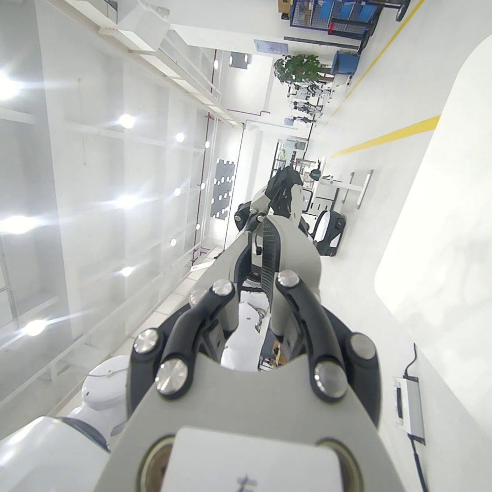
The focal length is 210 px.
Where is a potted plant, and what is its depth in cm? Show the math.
Pixel: (292, 67)
Endpoints: (274, 71), (321, 66)
Apparent span = sqrt((321 - 274)^2 + (71 - 66)^2) = 47 px
Real span: about 107.9 cm
Depth = focal length * real span / apparent span = 210 * 107.9 / 47 = 482.1 cm
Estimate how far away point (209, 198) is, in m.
9.065
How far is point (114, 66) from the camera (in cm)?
487.8
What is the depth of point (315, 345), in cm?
6.6
